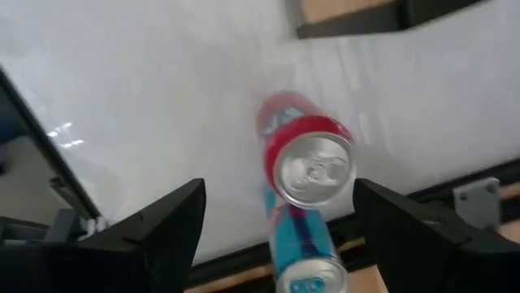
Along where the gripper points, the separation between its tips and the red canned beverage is 6.1 centimetres.
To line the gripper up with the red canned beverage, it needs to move 2.3 centimetres right.
